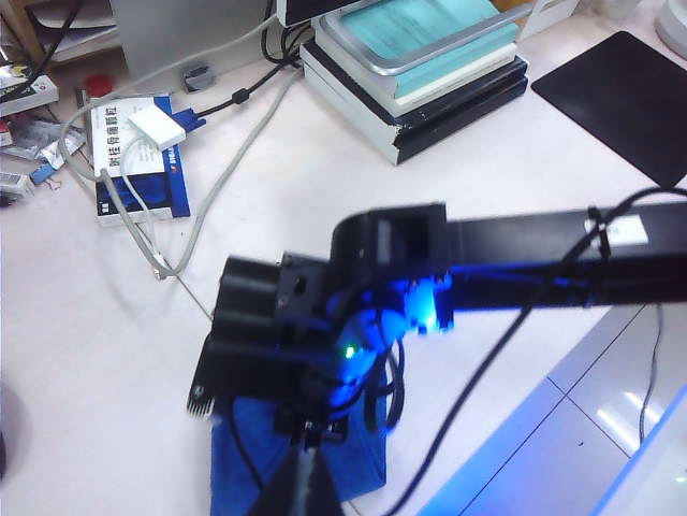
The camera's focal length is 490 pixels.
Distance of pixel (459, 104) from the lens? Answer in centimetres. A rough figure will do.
It's roughly 71 centimetres from the lens.
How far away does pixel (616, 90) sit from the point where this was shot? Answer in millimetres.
Close to 848 millimetres.
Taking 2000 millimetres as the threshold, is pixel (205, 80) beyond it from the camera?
Nope.
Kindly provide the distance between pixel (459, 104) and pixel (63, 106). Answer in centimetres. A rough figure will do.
54 centimetres
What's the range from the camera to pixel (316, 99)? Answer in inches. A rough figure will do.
29 inches, roughly.
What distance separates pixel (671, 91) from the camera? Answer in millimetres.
Estimated at 869 millimetres.
